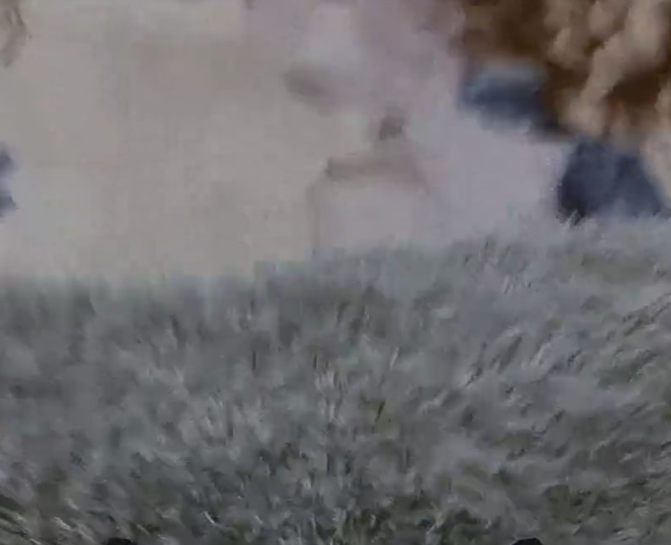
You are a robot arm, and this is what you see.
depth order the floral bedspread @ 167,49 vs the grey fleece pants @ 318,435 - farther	The floral bedspread
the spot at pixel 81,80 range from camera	16.0 centimetres
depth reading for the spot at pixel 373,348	14.2 centimetres
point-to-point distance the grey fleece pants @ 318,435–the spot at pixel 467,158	9.4 centimetres
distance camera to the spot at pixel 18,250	14.8 centimetres
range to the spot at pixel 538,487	13.4 centimetres
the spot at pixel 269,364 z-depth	14.1 centimetres
